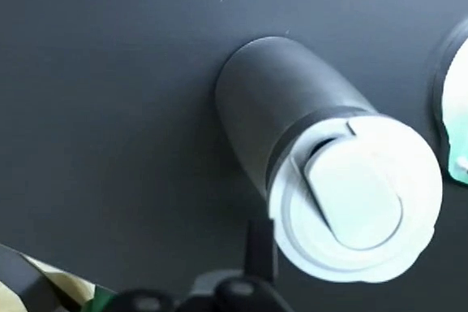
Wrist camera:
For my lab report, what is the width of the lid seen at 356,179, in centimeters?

About 8.7 cm across.

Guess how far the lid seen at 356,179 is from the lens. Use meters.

The depth is 0.273 m.

